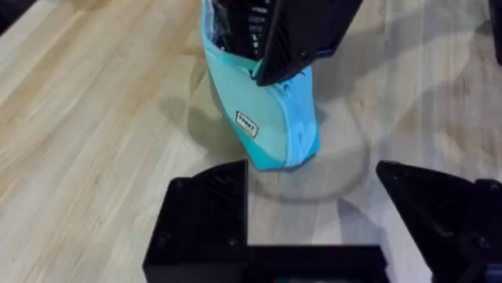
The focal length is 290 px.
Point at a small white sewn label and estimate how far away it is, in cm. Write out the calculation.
Position in the image: (248, 125)
Edge pixels: (236, 114), (256, 134)
Size in the image = sqrt((256 - 236)**2 + (134 - 114)**2) = 28 px
True size ~ 2.8 cm
Distance = focal length * true size / size in the image = 290 * 2.8 / 28 = 29.0 cm
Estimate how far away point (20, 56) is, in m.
0.405
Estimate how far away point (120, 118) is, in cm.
35.3
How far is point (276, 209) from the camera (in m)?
0.297
